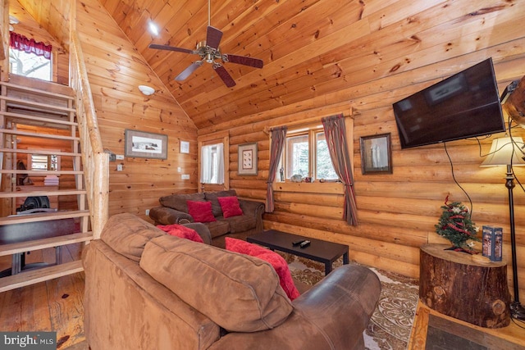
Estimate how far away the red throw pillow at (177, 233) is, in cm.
161.5
